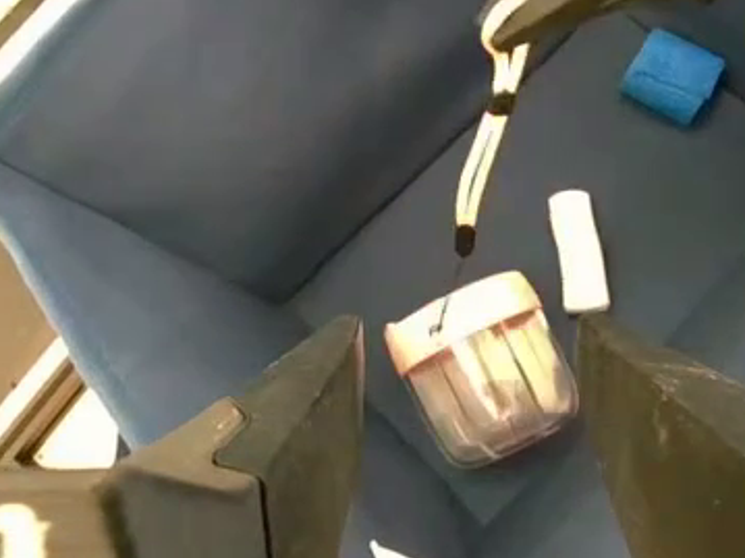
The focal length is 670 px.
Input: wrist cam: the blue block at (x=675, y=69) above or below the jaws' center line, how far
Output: From the hand camera's perspective, the blue block at (x=675, y=69) is offset from the gripper centerline by 0.3 cm up.
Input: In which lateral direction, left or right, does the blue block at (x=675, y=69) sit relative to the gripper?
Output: The blue block at (x=675, y=69) is positioned to the gripper's right.
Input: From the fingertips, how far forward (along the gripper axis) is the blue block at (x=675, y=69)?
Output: The fingertips would come level with the blue block at (x=675, y=69) after a forward move of 35.5 cm.
